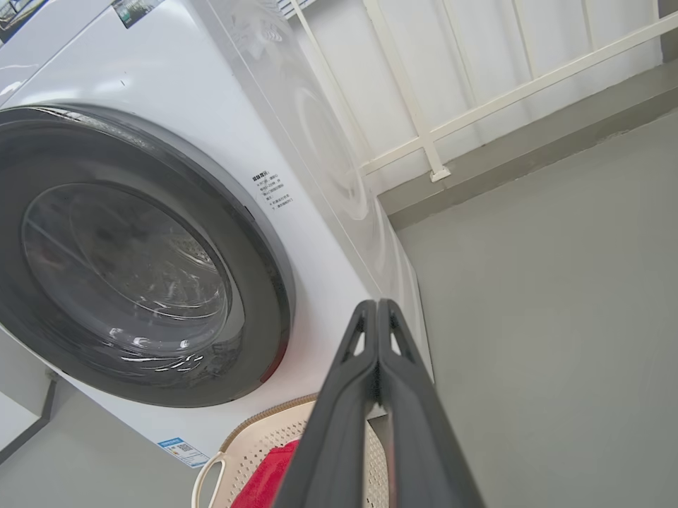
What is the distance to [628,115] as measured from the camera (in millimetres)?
1068

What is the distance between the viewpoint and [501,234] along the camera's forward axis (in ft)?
3.26

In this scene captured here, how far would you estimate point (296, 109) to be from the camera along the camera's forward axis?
1.799ft

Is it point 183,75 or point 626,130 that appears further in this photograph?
point 626,130

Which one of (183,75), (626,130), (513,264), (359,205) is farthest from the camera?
(626,130)

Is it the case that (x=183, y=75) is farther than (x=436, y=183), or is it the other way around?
(x=436, y=183)

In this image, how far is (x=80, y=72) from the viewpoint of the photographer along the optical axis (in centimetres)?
40.1

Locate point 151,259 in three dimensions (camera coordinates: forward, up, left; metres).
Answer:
(0.563, -0.010, 0.293)

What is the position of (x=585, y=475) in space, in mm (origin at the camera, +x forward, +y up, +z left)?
(412, -299, -331)

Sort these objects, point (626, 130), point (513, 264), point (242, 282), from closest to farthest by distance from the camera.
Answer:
1. point (242, 282)
2. point (513, 264)
3. point (626, 130)

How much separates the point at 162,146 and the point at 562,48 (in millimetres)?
1415

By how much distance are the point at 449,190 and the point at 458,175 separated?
0.09 meters

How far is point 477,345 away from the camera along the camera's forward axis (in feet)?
2.29

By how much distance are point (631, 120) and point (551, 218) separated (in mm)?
517

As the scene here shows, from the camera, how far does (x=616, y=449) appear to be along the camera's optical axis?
0.42m

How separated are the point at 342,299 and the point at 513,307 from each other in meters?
0.44

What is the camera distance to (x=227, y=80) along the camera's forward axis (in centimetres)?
39.1

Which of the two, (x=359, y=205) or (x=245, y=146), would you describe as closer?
(x=245, y=146)

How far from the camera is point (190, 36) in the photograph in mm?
374

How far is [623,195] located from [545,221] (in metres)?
0.19

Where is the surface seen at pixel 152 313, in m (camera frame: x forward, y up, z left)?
(0.623, -0.106, 0.326)

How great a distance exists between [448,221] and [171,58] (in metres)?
1.02

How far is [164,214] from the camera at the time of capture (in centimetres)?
49.4
